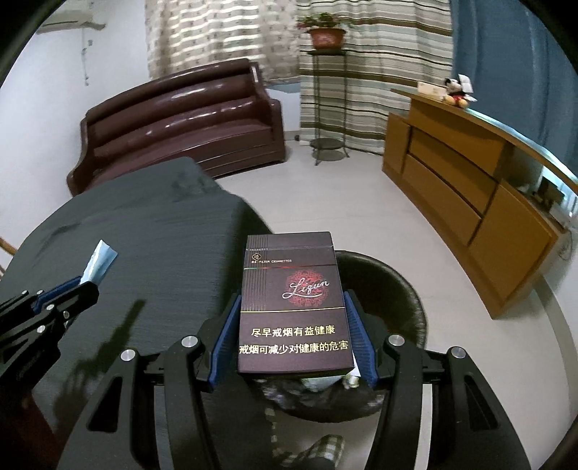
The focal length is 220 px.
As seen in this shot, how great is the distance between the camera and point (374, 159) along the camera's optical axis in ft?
5.712

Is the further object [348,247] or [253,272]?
[348,247]

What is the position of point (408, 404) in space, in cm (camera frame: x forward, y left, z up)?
(4.4, -3.3, -4.6)

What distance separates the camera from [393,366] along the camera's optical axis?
0.064 m

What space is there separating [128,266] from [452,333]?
965mm

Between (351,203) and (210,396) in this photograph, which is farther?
(351,203)

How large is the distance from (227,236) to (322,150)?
1716 millimetres

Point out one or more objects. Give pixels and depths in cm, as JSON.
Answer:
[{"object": "dark cigarette pack", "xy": [294, 304], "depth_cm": 10.7}]

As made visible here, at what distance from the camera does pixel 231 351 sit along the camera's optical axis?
0.286ft

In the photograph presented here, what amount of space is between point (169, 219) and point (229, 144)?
1.447 m

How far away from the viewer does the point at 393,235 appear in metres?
1.064

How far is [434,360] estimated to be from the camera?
0.064 m

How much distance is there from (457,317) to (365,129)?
1646 mm

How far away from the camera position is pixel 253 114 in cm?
173.4

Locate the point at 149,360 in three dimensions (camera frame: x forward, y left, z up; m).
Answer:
(0.064, 0.055, -0.045)

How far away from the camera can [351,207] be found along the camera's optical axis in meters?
1.260

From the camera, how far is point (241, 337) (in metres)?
0.095

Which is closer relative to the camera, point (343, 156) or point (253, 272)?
point (253, 272)
